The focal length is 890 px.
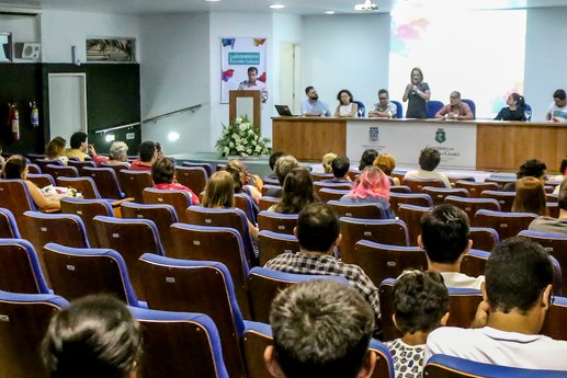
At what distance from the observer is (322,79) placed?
21.2m

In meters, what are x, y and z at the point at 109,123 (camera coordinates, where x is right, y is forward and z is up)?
(-3.75, 19.00, 1.41)

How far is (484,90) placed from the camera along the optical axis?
1978cm

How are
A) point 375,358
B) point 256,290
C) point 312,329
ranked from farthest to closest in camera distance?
point 256,290 → point 375,358 → point 312,329

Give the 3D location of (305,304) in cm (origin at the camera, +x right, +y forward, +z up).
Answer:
(5, 197, -25)

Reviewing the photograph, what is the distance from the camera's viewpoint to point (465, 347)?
2.80m

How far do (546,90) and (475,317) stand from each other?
52.7 feet

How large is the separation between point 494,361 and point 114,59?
17.5 meters

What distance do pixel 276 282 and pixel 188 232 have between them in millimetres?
1379

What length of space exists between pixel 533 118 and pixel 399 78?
311 cm

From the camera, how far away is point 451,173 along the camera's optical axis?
1591cm

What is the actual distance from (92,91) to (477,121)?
789 centimetres

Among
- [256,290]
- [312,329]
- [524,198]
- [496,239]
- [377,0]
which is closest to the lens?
[312,329]

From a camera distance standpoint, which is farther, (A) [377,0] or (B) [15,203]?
(A) [377,0]

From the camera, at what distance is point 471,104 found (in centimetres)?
1831

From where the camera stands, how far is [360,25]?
20.5m

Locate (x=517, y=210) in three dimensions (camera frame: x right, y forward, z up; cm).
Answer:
(175, 697, -18)

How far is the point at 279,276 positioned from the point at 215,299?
0.30m

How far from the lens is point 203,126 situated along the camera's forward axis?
19.2m

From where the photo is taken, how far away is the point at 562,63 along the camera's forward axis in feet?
60.8

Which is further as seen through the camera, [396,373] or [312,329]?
[396,373]

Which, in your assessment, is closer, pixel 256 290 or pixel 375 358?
pixel 375 358

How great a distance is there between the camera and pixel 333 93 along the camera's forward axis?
2106cm
